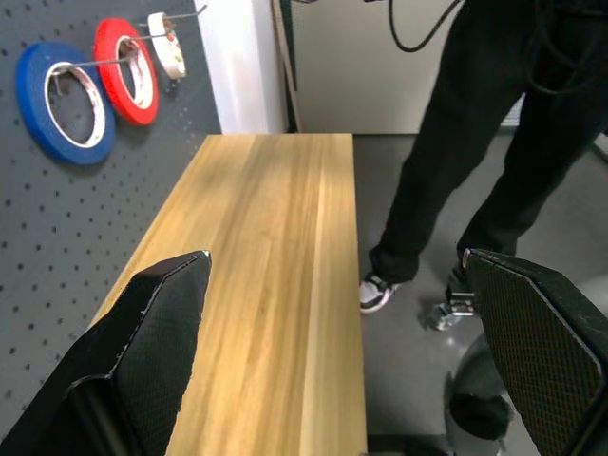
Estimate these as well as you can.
<question>How far away from the viewer does the surface at (109, 316) sit? Answer in a sentence.</question>
<answer>The depth is 68 millimeters.</answer>
<question>What distance is the surface at (161, 217) from the camera at? Tell me briefly.</question>
<answer>Estimated at 516 millimeters.</answer>
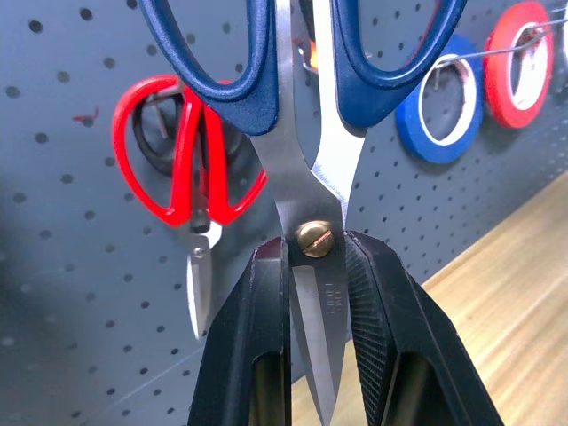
<question>How far away from the viewer does the surface at (97, 411) sit? Answer in a sentence.</question>
<answer>The depth is 259 millimeters.</answer>
<question>What distance is the surface at (138, 366) from the camera at? Tell me briefly.</question>
<answer>Estimated at 264 millimeters.</answer>
